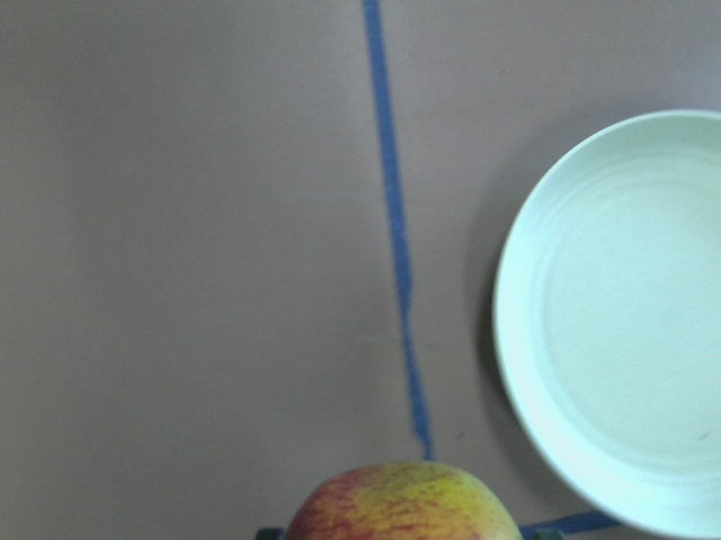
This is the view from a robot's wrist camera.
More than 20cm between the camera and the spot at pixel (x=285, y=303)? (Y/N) Y
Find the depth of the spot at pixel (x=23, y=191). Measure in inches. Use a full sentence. The distance from the camera to the spot at pixel (x=23, y=191) is 11.8in.
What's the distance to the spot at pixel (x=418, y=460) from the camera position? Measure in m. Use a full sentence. Relative to the camera, the spot at pixel (x=418, y=460) sits at a depth of 0.293m.
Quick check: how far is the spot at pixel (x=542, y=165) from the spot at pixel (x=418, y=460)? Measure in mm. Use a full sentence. The straight-line distance between the spot at pixel (x=542, y=165) and the spot at pixel (x=418, y=460) is 189mm.
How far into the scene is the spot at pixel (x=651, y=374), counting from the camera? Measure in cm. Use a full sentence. The camera is separated from the spot at pixel (x=651, y=374) by 30.0cm.
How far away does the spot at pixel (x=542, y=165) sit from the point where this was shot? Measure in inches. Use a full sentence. In camera coordinates, the spot at pixel (x=542, y=165) has a depth of 12.5in.
